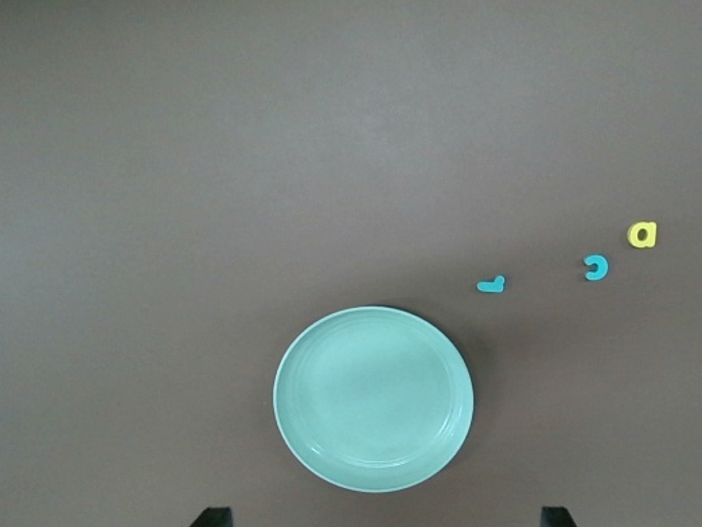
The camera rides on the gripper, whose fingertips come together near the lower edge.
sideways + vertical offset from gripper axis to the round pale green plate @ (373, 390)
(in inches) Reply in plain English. To line the gripper up with the round pale green plate @ (373, 390) in its own frame, it should move 1.6 inches to the left and 1.6 inches down.
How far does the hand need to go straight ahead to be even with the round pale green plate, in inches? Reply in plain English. Moving straight along its axis, the tool tip reaches the level of the round pale green plate after 14.6 inches.
